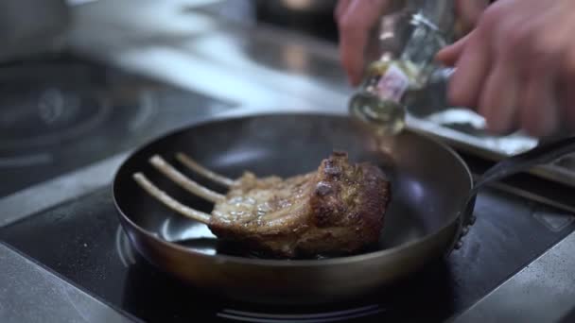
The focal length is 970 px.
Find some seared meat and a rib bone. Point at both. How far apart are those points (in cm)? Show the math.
Seared meat: pixel (305, 211), depth ≈ 67.0 cm
Rib bone: pixel (170, 200), depth ≈ 73.0 cm
Gap in the image plane ≈ 10.1 cm
Depth gap = 73.0 - 67.0 = 6.0 cm
Distance = sqrt(gap in the image plane^2 + depth gap^2) = sqrt(10.1^2 + 6.0^2) = 11.7 cm
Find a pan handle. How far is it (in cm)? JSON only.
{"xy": [513, 169], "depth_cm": 65.1}
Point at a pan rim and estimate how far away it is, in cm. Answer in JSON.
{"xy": [282, 261], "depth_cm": 61.6}
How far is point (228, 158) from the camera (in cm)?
83.3
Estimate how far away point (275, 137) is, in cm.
84.2
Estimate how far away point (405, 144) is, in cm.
79.2
